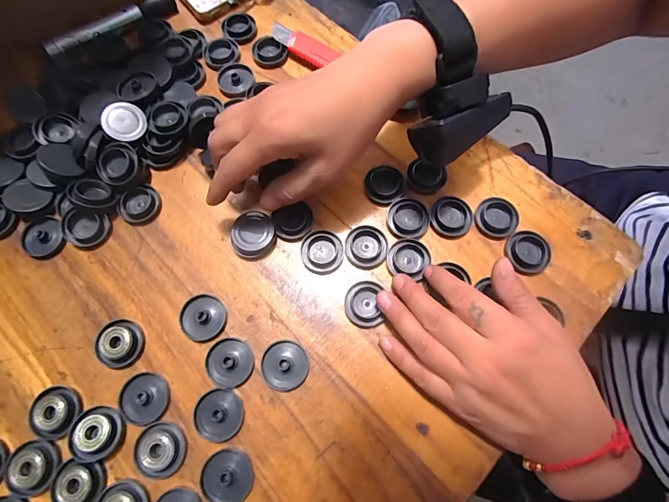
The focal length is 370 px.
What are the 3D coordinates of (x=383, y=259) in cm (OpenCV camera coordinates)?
(3.8, 0.6, 28.2)

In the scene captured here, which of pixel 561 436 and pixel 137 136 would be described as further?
pixel 137 136

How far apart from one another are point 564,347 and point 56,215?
15.02 inches

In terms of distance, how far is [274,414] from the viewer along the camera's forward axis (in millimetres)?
251

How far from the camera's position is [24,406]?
25.4cm

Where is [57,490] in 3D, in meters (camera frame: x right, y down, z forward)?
(-0.173, 0.149, 0.229)

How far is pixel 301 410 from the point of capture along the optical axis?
0.827 feet

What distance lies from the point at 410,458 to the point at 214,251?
203 mm

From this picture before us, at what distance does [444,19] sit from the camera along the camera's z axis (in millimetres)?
213

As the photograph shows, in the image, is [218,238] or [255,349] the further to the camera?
[218,238]

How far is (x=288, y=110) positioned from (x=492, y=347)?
186 millimetres

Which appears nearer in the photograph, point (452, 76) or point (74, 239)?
point (452, 76)

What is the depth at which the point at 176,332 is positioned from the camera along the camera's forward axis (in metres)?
0.269

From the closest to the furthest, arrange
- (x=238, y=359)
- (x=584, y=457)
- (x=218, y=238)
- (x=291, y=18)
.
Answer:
1. (x=584, y=457)
2. (x=238, y=359)
3. (x=218, y=238)
4. (x=291, y=18)

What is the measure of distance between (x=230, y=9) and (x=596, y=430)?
45.1 cm

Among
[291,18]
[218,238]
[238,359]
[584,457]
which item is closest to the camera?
[584,457]

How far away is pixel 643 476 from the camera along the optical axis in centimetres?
21.2

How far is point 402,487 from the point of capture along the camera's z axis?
23.8 cm

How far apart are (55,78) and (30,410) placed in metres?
0.271

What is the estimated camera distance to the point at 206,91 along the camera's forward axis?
34.1 centimetres

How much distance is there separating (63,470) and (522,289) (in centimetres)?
31.6

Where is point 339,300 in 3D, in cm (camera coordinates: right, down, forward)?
(0.3, 3.7, 27.7)

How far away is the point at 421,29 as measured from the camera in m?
0.219
